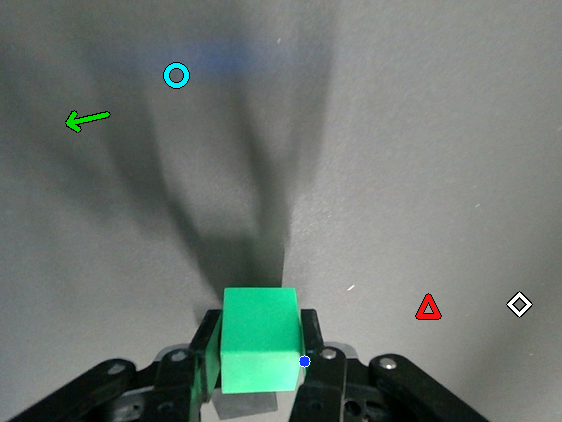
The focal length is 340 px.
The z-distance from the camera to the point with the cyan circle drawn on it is 4.8 in.
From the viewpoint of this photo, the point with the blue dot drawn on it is 5.2 in away.
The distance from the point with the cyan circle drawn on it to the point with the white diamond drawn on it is 9.8 in.
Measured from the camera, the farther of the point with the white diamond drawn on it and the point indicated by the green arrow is the point with the white diamond drawn on it.
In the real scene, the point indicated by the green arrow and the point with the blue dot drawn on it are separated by 5.0 in, point to point.
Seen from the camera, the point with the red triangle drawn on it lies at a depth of 8.4 in.
